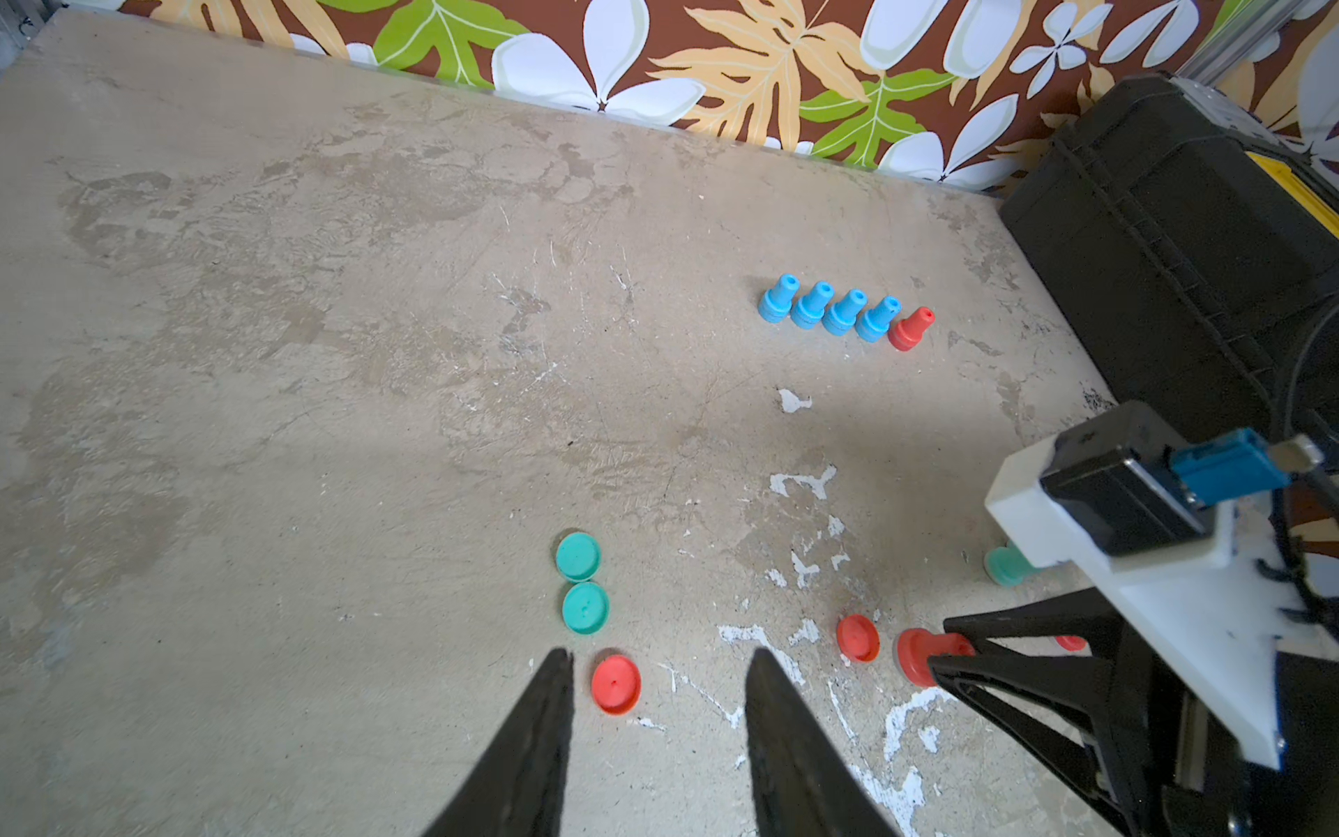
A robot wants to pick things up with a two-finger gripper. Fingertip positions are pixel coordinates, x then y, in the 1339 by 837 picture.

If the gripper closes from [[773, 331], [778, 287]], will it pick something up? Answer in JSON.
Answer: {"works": true}

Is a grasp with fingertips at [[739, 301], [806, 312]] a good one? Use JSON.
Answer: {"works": false, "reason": "blocked"}

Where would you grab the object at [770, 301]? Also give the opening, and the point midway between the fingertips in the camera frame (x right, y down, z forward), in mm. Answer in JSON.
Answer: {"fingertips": [[766, 280], [782, 337]], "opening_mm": 61, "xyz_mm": [98, -86, 416]}

